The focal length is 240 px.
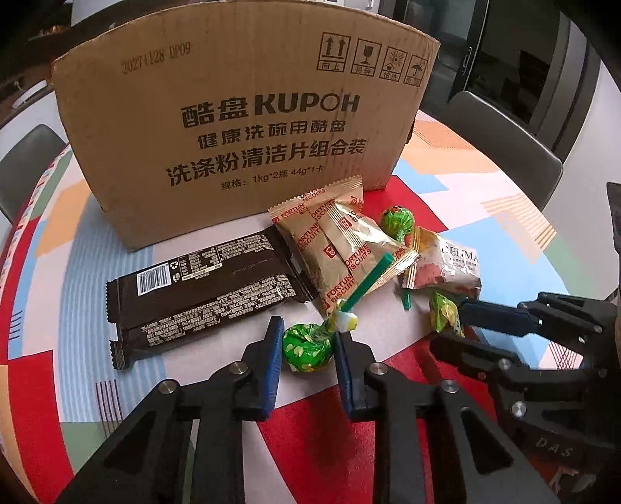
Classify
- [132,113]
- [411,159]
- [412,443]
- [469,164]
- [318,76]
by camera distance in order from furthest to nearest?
1. [469,164]
2. [411,159]
3. [318,76]
4. [132,113]
5. [412,443]

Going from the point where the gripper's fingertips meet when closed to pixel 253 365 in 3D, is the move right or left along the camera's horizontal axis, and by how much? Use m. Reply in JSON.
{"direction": "left", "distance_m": 0.020}

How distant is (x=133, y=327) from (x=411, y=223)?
0.622ft

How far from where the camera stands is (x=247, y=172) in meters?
0.136

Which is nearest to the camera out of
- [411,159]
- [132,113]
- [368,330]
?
[132,113]

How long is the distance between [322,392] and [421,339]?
6.8cm

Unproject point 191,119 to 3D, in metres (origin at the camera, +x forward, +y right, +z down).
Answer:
(0.092, -0.057, -0.071)

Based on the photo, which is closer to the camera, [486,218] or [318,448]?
[318,448]

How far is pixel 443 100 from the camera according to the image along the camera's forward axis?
106.4cm

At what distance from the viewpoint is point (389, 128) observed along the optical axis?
0.145 metres

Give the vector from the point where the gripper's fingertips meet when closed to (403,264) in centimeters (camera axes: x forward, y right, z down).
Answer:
(0.4, 5.7, -3.4)

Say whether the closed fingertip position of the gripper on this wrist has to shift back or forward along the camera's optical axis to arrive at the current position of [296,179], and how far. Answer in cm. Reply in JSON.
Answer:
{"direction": "forward", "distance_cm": 2.7}

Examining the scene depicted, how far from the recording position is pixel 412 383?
0.236 ft

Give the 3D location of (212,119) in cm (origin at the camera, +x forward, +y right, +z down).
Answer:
(9.7, -4.8, -7.3)

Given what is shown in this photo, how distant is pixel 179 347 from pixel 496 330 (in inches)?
7.52

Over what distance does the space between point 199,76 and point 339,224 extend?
107 mm

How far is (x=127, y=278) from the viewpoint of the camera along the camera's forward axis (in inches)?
4.56

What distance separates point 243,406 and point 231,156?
12.3 cm

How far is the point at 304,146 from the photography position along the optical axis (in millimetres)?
137

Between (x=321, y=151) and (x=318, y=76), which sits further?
(x=321, y=151)

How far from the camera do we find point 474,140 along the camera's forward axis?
16.90 inches

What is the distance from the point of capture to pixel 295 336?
10.4cm

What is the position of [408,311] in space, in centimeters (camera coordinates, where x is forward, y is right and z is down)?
(13.9, 6.3, 3.0)

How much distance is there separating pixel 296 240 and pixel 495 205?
0.279m

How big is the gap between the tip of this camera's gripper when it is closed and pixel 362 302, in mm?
37

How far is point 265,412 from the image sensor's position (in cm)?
6.5
